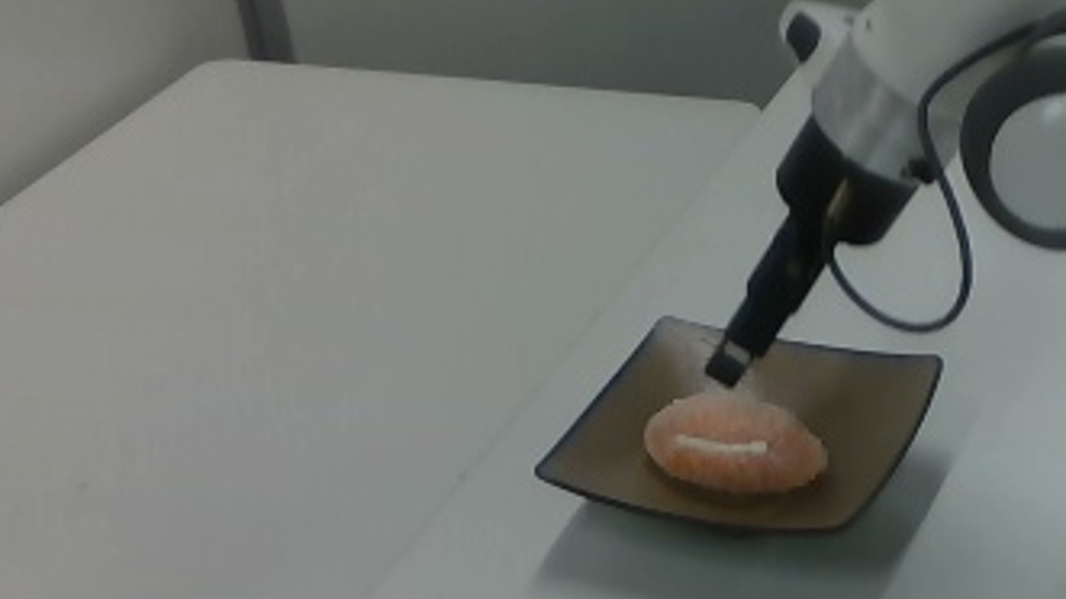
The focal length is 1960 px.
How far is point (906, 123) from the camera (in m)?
1.052
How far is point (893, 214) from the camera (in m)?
1.112
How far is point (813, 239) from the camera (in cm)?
111.5
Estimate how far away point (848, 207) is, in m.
1.098
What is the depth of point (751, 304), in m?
1.111
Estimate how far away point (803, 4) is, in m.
1.107
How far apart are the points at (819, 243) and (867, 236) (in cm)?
2.8
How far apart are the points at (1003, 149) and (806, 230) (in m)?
0.187
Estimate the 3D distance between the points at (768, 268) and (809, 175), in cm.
5.7
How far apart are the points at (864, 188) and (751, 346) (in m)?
0.110
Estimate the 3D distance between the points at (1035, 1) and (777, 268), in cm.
20.2
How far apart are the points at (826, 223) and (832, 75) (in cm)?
8.3
